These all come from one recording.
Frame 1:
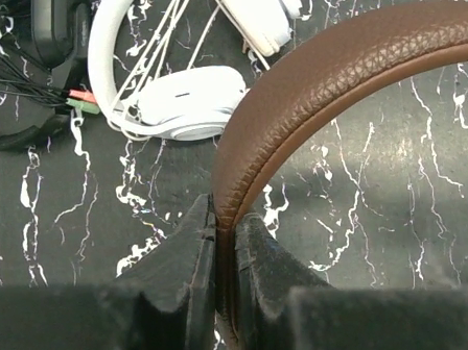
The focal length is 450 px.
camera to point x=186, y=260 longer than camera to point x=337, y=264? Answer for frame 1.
no

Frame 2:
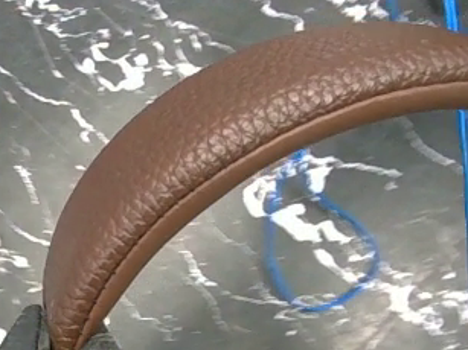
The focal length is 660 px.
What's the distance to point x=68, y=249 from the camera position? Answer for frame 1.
It's 17 inches away.

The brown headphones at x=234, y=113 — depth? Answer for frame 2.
Approximately 4 inches.

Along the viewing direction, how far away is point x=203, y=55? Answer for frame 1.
Approximately 17 inches.

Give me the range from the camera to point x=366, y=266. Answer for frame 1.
Its depth is about 15 inches.

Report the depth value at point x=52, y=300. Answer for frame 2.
Around 5 inches.

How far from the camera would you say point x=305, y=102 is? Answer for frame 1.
Maybe 4 inches.

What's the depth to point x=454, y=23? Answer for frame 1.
4 inches from the camera.

